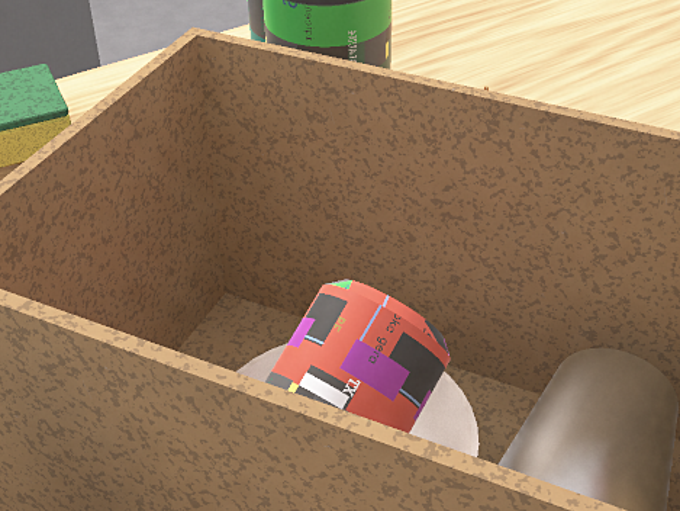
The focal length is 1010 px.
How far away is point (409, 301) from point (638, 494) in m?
0.170

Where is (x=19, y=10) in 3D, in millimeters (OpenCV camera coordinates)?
(-641, -489, 1999)

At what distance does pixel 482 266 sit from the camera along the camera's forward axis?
494 millimetres

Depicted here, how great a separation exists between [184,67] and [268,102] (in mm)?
44

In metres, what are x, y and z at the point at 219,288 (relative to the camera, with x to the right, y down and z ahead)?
(-0.070, 0.019, 0.583)

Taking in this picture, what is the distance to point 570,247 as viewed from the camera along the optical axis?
0.464 meters

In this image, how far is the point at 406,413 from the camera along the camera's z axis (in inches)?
15.66

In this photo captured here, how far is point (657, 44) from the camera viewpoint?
827mm

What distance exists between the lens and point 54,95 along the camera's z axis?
709 millimetres

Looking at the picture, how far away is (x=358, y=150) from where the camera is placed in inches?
19.08

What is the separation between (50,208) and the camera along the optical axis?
0.417 metres

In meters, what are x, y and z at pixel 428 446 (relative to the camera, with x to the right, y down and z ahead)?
(0.025, 0.054, 0.289)

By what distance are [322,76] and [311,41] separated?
108 mm

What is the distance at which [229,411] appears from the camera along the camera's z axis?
0.315 metres

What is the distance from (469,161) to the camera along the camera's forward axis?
46.1cm
